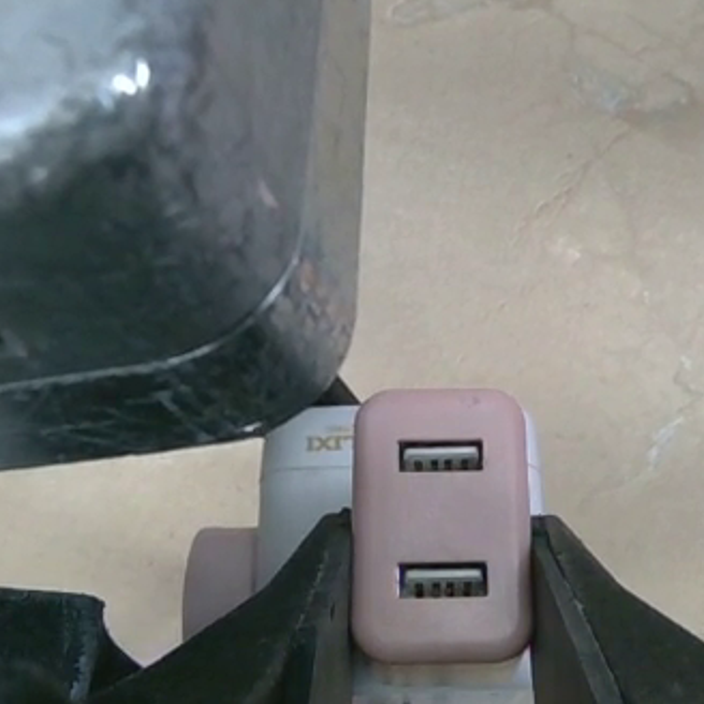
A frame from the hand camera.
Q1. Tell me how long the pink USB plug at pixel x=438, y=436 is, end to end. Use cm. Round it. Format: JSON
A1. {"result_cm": 4}

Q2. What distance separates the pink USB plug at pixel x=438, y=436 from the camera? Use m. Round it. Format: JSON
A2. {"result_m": 0.14}

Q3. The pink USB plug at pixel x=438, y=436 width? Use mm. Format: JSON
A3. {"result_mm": 25}

